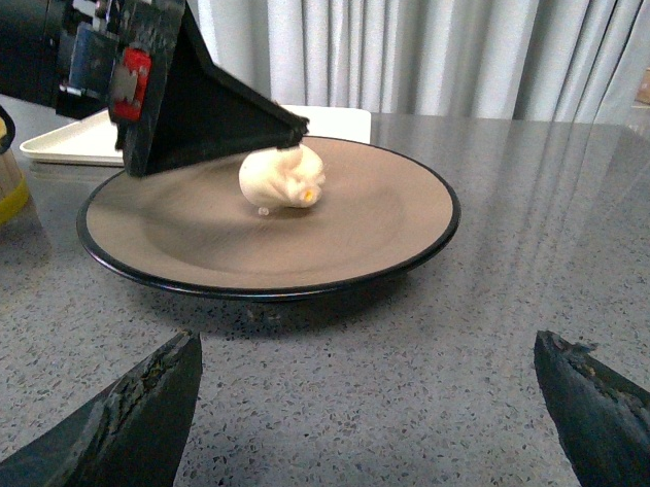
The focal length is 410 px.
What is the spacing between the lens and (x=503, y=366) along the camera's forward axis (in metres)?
0.20

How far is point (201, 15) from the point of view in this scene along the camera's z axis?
625 millimetres

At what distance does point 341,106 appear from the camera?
68.7 centimetres

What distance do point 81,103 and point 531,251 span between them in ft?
0.93

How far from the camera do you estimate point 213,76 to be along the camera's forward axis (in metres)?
0.17

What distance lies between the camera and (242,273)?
0.24 meters

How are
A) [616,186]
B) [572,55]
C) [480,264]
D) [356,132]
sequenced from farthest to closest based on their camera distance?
[572,55], [356,132], [616,186], [480,264]

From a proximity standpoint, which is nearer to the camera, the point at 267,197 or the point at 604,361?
the point at 604,361

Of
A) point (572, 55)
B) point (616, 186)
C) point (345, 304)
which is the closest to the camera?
point (345, 304)

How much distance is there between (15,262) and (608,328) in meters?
0.36

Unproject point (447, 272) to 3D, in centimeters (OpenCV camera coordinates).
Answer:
(7.9, 1.9, 26.5)

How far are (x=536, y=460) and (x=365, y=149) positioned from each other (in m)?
0.24

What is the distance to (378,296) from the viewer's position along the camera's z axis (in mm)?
241

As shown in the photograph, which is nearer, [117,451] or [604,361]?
[117,451]

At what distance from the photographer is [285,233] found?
0.902 ft

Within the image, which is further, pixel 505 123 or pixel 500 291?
pixel 505 123

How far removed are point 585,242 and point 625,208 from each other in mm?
97

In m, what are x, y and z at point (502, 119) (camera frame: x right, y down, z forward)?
(0.285, -0.199, 0.659)

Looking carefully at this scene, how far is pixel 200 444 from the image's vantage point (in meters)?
0.16

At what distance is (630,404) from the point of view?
2.83 inches

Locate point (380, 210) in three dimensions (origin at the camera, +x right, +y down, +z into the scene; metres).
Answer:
(0.038, -0.022, 0.281)

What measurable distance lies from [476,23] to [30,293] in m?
0.67

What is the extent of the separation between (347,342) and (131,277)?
106 millimetres
